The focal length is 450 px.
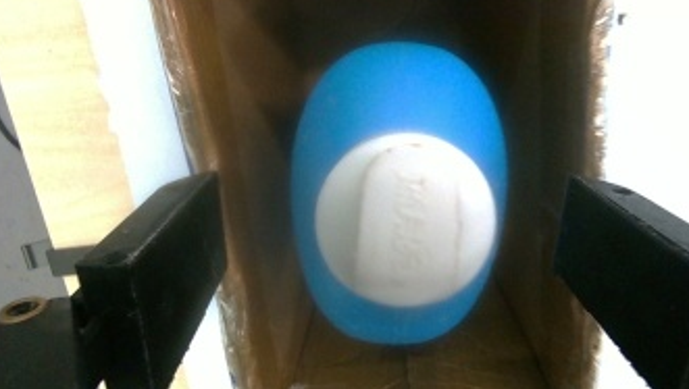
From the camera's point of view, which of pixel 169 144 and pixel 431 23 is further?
pixel 169 144

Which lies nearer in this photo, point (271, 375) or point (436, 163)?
point (436, 163)

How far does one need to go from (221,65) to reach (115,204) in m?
0.229

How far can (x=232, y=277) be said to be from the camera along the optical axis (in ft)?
0.410

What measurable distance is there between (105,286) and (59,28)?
0.953 feet

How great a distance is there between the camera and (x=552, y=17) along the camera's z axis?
117mm

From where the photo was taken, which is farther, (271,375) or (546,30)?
(271,375)

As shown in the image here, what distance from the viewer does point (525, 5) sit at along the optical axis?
13.8 centimetres

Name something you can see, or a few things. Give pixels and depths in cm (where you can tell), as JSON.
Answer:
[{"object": "white cap", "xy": [406, 223], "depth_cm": 8.5}, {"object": "blue bottle", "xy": [402, 82]}]

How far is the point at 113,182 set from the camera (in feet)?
1.023

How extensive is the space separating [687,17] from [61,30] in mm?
369

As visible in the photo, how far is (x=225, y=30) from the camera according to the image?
13.4 centimetres

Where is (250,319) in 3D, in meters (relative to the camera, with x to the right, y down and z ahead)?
(-0.028, 0.037, 0.135)

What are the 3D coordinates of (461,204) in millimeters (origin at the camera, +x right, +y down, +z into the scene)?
(21, 2, 83)

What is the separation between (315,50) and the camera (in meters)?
0.253

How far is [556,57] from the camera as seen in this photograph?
116 mm

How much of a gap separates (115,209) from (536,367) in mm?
284

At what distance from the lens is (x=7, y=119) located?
1.016 m
